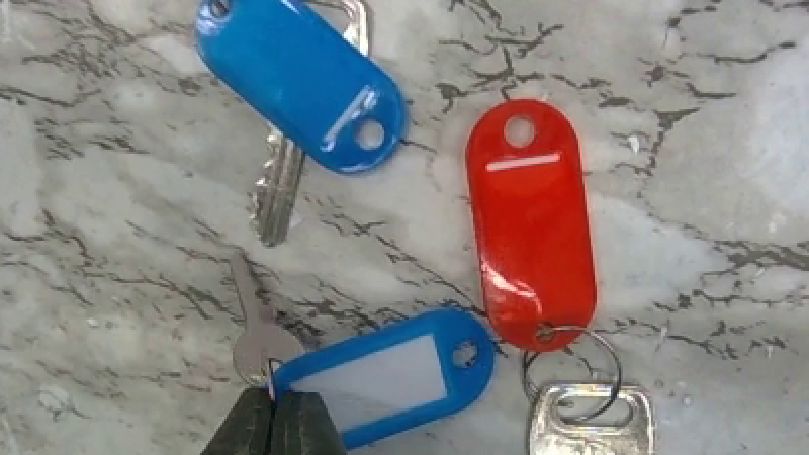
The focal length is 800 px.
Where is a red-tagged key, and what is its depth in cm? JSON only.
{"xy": [524, 150], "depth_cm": 15.3}
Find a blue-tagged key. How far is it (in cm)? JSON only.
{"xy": [267, 45], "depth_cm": 15.8}
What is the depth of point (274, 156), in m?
0.166
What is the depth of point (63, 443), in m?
0.186
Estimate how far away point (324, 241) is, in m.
0.167
